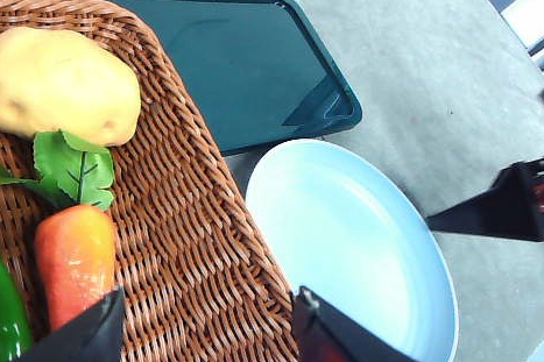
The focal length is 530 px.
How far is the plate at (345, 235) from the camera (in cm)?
42.9
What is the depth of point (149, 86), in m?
0.325
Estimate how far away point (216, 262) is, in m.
0.299
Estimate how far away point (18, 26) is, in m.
0.276
